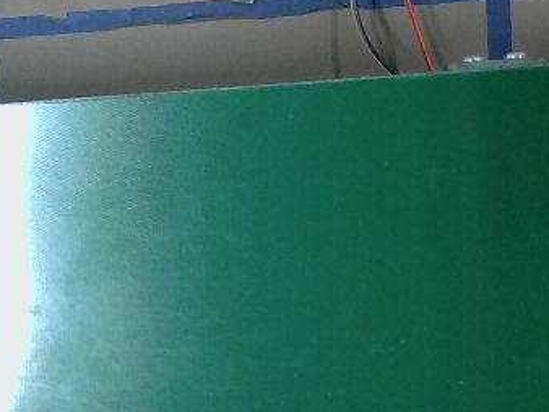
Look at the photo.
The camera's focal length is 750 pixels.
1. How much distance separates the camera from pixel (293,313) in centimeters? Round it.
27
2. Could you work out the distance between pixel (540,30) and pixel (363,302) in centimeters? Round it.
14
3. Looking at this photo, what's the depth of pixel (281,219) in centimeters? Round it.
27
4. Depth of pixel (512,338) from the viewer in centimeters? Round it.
26
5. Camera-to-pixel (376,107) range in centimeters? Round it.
26
